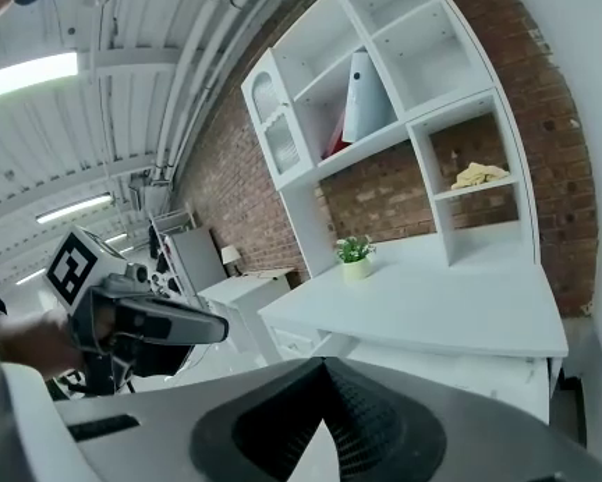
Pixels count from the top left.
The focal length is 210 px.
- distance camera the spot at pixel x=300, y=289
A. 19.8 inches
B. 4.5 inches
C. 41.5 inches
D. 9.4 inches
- C
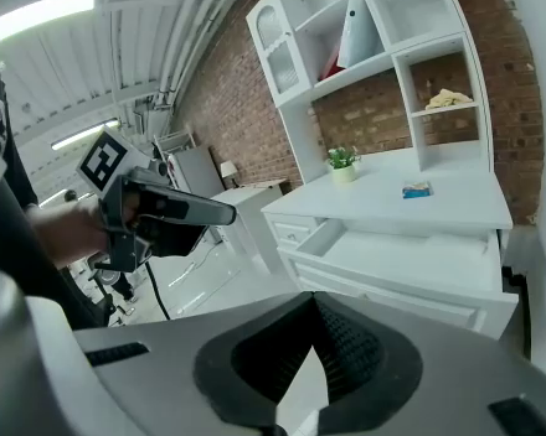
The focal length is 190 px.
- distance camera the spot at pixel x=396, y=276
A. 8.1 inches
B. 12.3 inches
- B
